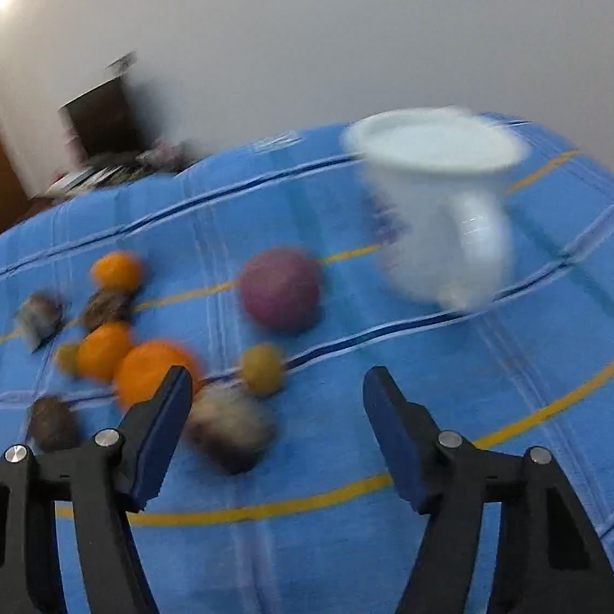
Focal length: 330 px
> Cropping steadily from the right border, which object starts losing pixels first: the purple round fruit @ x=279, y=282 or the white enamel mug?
the white enamel mug
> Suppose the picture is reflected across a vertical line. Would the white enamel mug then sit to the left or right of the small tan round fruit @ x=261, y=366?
left
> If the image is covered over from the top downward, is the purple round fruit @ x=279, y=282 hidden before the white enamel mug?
no
